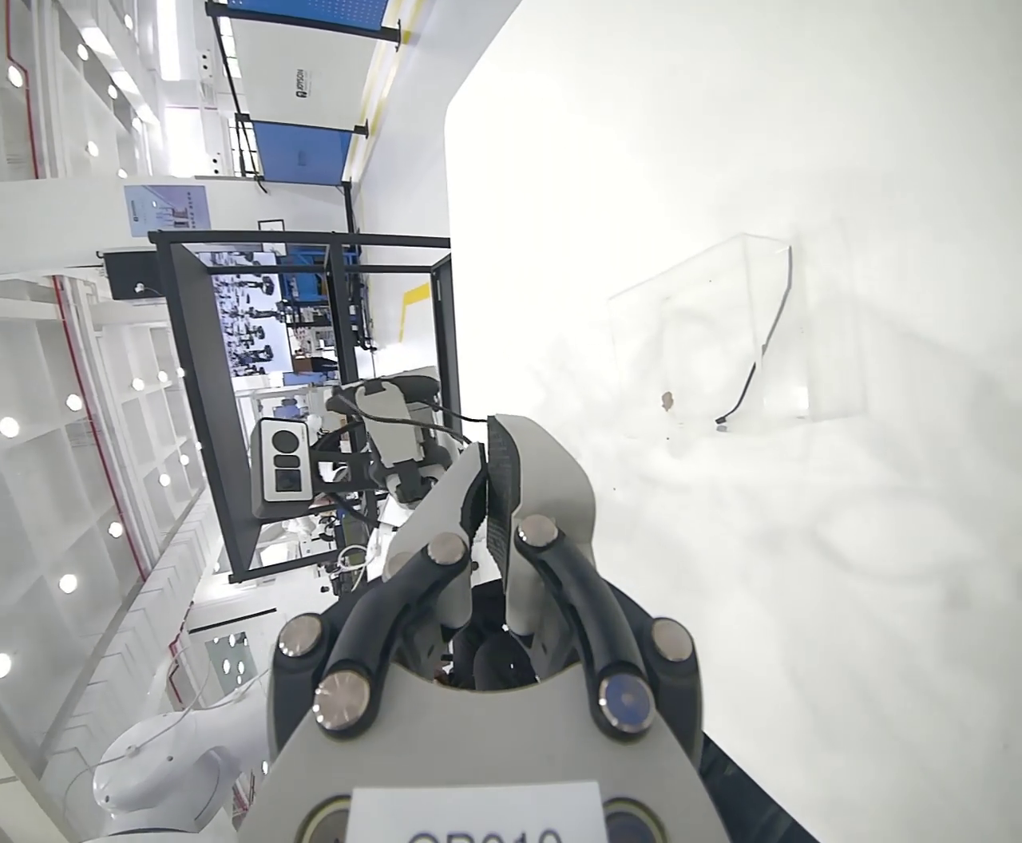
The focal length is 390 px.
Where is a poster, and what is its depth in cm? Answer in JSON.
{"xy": [154, 206], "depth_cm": 324.5}
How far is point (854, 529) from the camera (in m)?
0.176
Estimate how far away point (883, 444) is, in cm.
16.1
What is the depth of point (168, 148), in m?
3.883
